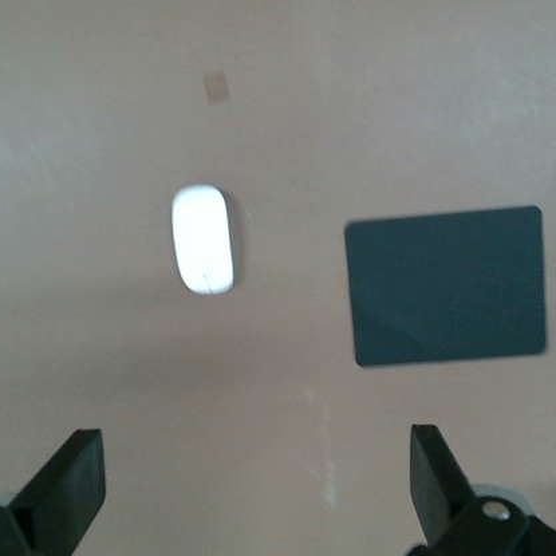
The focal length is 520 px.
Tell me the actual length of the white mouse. 11.9 cm.
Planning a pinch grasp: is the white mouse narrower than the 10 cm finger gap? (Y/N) Y.
